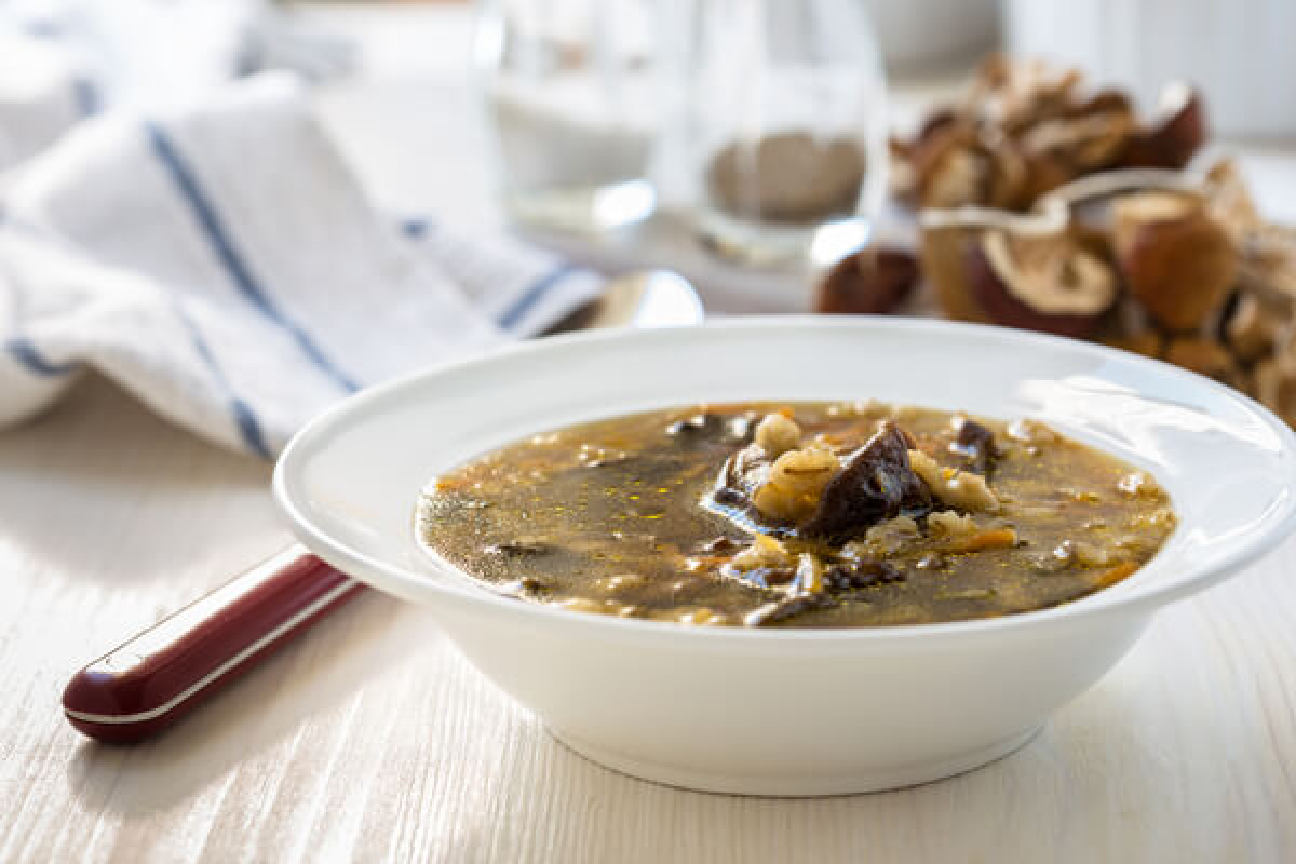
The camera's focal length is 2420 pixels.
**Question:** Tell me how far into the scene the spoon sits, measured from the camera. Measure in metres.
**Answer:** The camera sees the spoon at a depth of 0.575 meters.

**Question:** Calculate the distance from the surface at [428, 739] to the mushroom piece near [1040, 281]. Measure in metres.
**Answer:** The estimated distance from the mushroom piece near [1040, 281] to the surface at [428, 739] is 0.303 meters.

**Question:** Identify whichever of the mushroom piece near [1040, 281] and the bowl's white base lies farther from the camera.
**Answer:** When the mushroom piece near [1040, 281] and the bowl's white base are compared by camera distance, the farther is the mushroom piece.

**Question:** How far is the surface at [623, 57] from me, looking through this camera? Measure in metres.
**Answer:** The estimated depth of the surface at [623, 57] from the camera is 0.921 meters.

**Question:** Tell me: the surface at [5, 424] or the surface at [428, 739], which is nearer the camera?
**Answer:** The surface at [5, 424] and the surface at [428, 739] differ in depth, and the closer of them is the surface at [428, 739].

